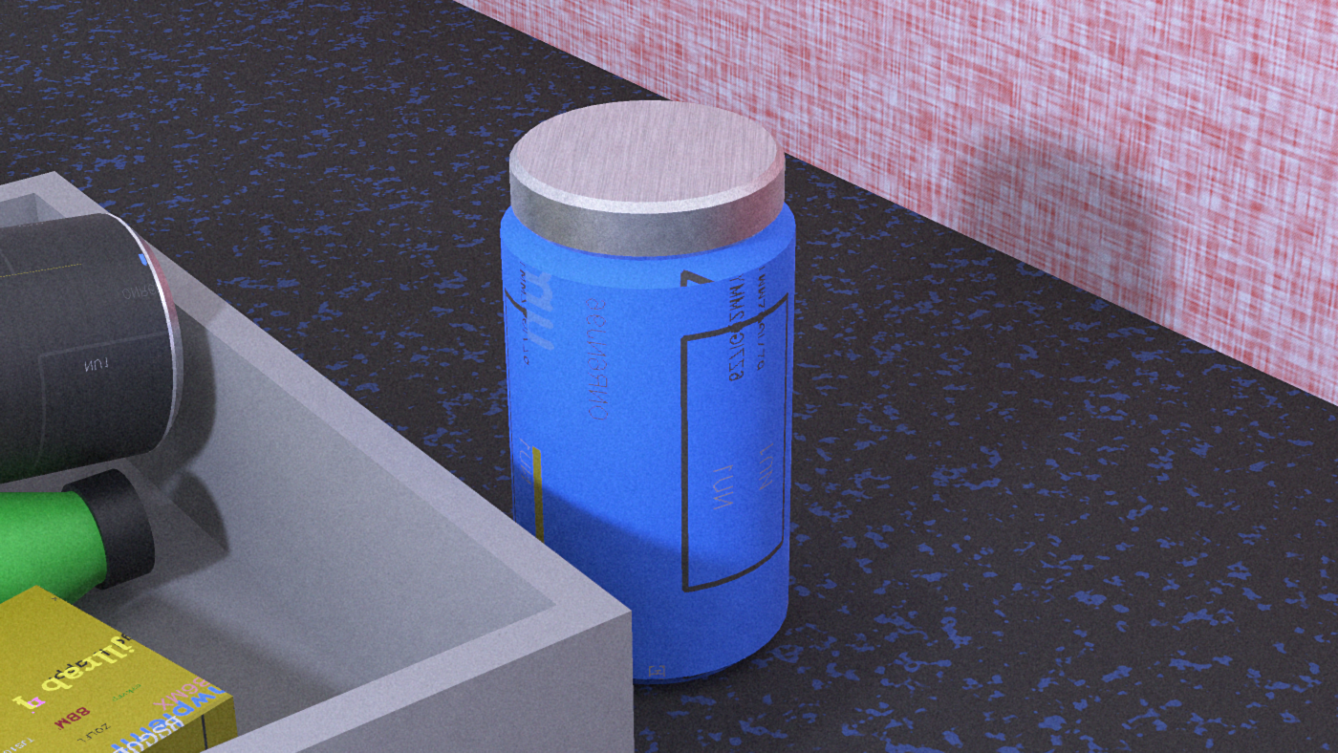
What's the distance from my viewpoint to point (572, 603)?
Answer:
It's about 20.3 in away.
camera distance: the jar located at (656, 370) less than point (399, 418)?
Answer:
Yes.
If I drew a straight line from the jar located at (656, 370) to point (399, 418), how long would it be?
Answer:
approx 7.6 in
